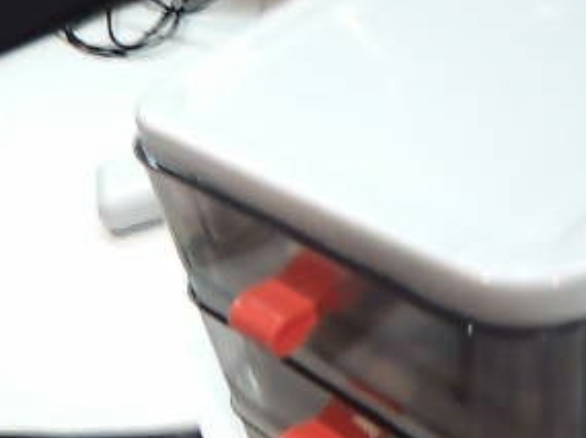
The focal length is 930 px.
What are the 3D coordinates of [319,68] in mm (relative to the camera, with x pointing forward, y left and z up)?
(236, -6, 36)

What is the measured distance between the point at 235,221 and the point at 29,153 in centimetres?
39.5

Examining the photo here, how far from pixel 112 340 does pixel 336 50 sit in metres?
0.223

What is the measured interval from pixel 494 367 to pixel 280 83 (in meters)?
0.092

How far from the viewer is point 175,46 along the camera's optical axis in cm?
66.0

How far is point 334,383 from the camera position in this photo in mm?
231

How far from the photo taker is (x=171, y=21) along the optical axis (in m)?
0.692

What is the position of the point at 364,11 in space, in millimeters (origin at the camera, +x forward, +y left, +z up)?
(257, -18, 54)

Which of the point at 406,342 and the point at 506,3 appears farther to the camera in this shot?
the point at 506,3

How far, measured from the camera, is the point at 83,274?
465mm

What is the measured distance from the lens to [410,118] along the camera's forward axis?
21.0 centimetres

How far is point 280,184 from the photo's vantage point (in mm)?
200

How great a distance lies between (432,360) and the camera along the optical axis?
19.2 centimetres

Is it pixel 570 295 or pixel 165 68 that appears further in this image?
pixel 165 68

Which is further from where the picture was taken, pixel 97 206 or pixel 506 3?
pixel 97 206

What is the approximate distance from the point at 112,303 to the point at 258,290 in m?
0.237

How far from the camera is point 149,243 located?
1.559 feet

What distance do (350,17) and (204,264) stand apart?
0.075 m

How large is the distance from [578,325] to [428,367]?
0.119ft

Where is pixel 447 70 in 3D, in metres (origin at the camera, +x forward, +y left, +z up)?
(0.224, -0.035, 0.033)

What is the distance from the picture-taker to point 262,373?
26.4 cm

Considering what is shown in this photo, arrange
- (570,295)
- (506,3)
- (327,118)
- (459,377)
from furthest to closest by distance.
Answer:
(506,3)
(327,118)
(459,377)
(570,295)

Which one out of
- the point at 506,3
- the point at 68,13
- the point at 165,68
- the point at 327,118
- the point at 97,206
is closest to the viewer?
the point at 327,118
